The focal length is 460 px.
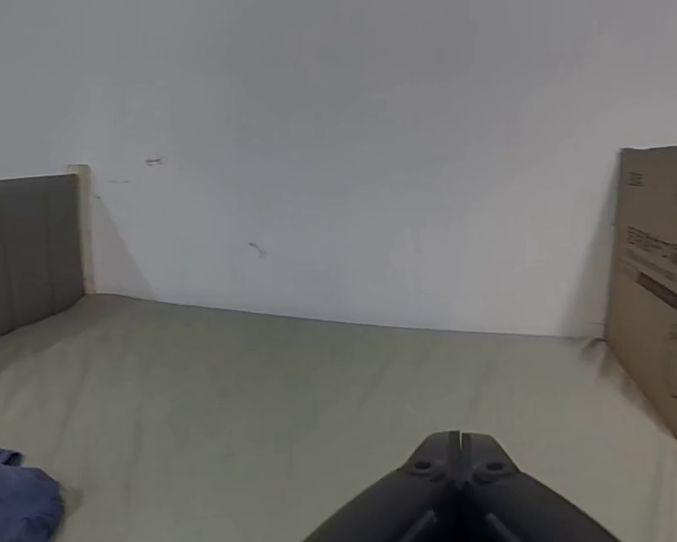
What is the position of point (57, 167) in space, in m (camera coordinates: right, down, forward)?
(-0.940, -0.312, 1.358)

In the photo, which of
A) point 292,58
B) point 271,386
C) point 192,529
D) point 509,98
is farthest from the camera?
point 292,58

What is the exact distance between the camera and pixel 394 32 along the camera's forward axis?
1.044m

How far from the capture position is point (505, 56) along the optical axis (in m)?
0.994

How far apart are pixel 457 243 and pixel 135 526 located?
0.922 metres

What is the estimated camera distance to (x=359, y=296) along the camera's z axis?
1206mm

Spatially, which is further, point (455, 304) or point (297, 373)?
point (455, 304)

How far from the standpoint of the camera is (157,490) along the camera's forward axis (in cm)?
53.8

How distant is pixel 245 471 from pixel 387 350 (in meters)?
0.499

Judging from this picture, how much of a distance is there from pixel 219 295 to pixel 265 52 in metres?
0.661

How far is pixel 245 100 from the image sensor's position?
1169 millimetres

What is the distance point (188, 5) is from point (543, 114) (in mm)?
1015

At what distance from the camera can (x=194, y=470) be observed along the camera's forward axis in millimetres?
588

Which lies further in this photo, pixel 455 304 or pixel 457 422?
pixel 455 304

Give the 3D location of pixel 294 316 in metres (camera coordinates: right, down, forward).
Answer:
(-0.121, 0.123, 1.262)

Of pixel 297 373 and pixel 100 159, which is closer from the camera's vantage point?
pixel 297 373

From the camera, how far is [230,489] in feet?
1.821

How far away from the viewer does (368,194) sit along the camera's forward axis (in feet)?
3.762

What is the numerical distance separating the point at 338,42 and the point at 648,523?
3.827ft

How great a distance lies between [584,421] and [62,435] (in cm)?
83.8

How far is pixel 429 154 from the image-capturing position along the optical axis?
1.091m

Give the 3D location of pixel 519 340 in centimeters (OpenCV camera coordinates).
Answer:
(43.5, 17.5, 106.4)

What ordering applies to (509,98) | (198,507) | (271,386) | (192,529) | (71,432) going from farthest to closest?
1. (509,98)
2. (271,386)
3. (71,432)
4. (198,507)
5. (192,529)
